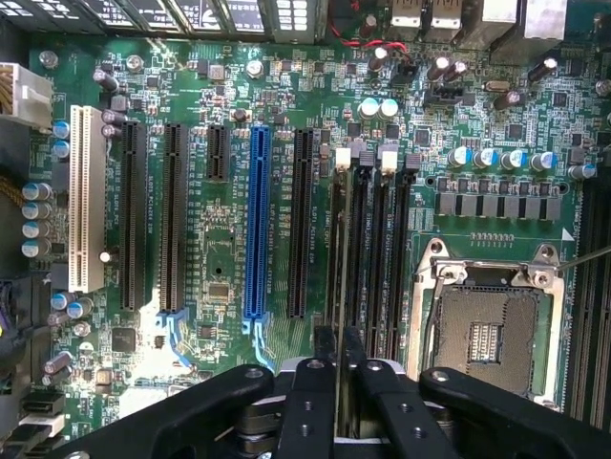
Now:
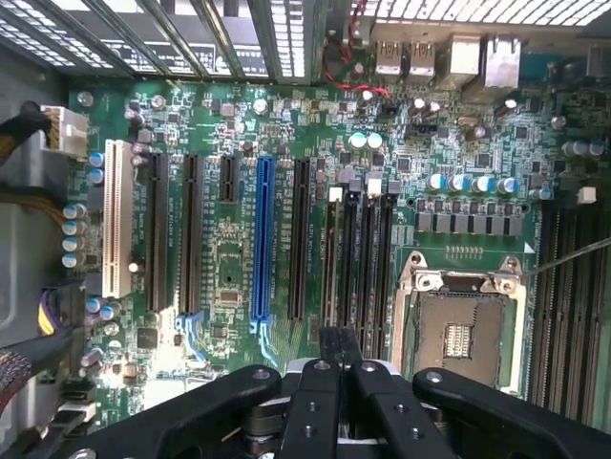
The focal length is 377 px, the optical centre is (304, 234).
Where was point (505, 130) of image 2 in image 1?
[541, 97]
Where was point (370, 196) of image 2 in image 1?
[384, 172]
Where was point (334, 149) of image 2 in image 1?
[341, 119]
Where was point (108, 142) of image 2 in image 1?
[73, 107]
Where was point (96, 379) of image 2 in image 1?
[65, 387]
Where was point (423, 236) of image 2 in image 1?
[444, 221]
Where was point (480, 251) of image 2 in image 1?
[511, 238]
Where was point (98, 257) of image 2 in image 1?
[65, 245]
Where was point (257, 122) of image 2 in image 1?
[251, 87]
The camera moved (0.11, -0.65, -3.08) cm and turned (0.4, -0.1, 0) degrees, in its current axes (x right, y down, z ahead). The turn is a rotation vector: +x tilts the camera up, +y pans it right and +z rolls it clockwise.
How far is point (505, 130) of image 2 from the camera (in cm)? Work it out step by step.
In image 1: (541, 97)
Lens distortion: small
Without the rotation = (541, 97) rotated by (-0.4, 0.1, 0) degrees = (541, 100)
Parallax in x = 541 - 505 = 36 px
Pixels from centre = 541 - 304 = 237 px
Depth = (focal length * move right - pixels from centre * move ahead) / parallax = (377 * 0.11 - 237 * (-3.08)) / 36 = (41.47 - (-729.96)) / 36 = 771.43 / 36 = 21.4 cm
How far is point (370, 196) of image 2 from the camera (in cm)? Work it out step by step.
In image 1: (384, 172)
Lens distortion: small
Without the rotation = (384, 172) rotated by (-0.4, 0.1, 0) degrees = (385, 175)
Parallax in y = 175 - 196 = -21 px
Pixels from centre = 175 - 234 = -59 px
Depth = (focal length * move down - pixels from centre * move ahead) / parallax = (377 * (-0.65) - (-59) * (-3.08)) / (-21) = (-245.05 - 181.72) / (-21) = -426.77 / (-21) = 20.3 cm
